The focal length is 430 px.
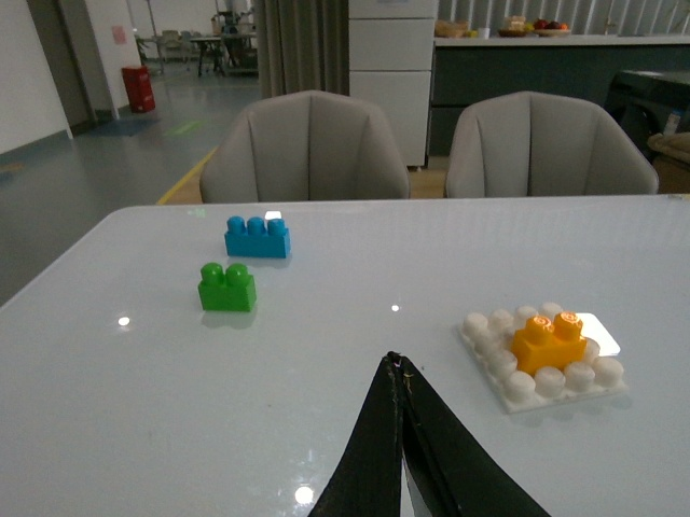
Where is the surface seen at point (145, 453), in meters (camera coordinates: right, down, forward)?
(-0.177, 0.167, 0.377)

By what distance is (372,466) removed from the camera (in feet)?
0.218

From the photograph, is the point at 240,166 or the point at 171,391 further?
the point at 240,166

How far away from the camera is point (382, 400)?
8.2 cm

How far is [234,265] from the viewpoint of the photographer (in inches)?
21.26

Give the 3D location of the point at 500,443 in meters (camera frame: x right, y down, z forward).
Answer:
(0.136, 0.156, 0.375)

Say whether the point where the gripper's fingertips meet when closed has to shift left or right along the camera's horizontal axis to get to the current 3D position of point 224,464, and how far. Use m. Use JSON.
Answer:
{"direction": "left", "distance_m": 0.112}

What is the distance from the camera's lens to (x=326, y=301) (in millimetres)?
572

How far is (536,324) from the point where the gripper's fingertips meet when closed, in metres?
0.366

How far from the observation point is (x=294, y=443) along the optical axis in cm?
38.3

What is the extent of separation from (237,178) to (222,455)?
74.0cm

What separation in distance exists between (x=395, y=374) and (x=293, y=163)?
38.90 inches

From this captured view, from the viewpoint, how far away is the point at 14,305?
58.4 cm

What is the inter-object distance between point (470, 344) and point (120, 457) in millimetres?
365

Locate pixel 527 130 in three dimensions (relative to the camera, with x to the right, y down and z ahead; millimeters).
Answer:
(417, -306, 978)

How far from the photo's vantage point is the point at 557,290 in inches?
22.94

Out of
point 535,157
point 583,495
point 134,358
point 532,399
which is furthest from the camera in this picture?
point 535,157

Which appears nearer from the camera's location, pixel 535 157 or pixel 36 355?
pixel 36 355

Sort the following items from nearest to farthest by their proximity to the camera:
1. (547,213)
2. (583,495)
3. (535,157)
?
(583,495)
(547,213)
(535,157)

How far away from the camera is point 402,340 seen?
0.498 metres

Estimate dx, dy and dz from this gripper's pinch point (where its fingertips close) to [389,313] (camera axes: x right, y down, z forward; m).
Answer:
(0.047, 0.041, 0.444)

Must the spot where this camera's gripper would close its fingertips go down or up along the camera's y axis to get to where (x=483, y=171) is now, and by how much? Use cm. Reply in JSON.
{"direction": "up", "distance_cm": 23.4}

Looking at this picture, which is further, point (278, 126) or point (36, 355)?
point (278, 126)

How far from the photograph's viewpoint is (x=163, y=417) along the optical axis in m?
0.412

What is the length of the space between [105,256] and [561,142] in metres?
0.963

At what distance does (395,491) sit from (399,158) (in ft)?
3.110

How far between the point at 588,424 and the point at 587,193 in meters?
0.744
